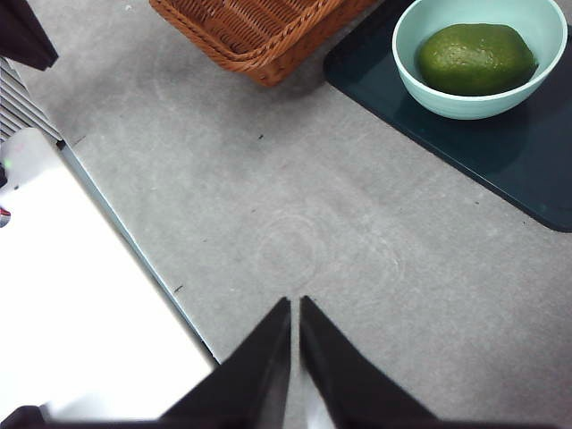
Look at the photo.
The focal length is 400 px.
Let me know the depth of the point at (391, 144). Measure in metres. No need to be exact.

0.35 m.

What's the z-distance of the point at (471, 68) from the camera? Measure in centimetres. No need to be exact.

30 cm.

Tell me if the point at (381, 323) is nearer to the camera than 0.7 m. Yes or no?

Yes.

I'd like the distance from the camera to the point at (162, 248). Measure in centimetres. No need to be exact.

36 cm.

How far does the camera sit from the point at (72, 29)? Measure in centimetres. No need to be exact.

53 cm.

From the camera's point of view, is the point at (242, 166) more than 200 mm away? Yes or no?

Yes.

